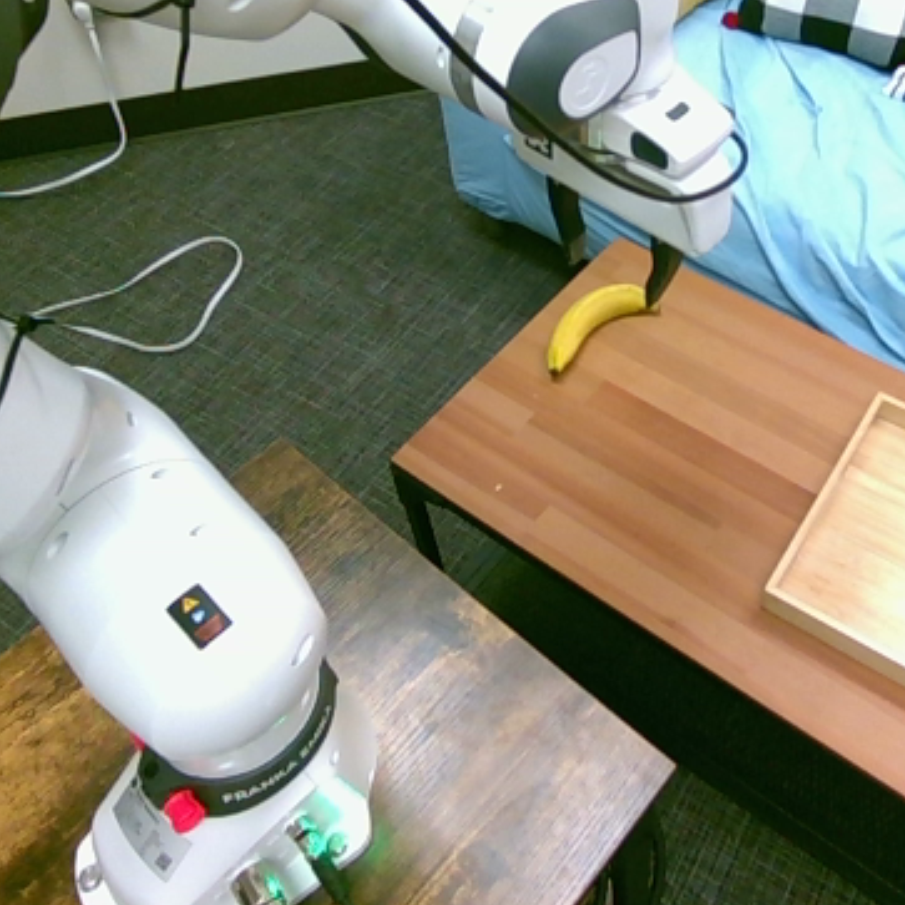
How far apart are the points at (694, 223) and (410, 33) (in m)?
0.24
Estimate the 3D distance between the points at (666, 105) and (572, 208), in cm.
16.5
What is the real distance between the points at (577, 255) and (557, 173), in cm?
9.8
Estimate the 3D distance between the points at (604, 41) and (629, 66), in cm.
3.1
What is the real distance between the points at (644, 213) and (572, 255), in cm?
13.5
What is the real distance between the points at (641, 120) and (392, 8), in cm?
18.7
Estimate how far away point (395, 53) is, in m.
0.64
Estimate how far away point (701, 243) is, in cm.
75.4
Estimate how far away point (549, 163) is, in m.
0.82
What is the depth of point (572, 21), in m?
0.60
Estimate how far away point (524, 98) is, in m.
0.60
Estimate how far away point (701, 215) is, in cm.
73.3
